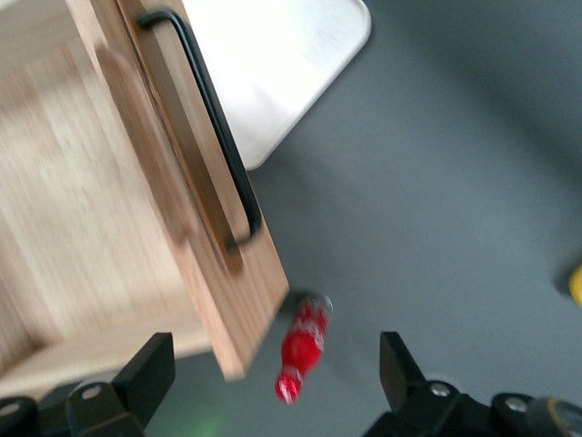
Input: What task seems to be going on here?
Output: Possibly picking something up or using the drawer.
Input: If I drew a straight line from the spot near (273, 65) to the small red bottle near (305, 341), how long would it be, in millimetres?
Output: 364
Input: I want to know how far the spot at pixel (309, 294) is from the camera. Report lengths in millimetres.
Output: 546
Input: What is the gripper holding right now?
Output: Nothing, it looks empty.
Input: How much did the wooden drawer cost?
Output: The photo can't show what the drawer cost.
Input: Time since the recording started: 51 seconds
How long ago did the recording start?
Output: 51 seconds ago
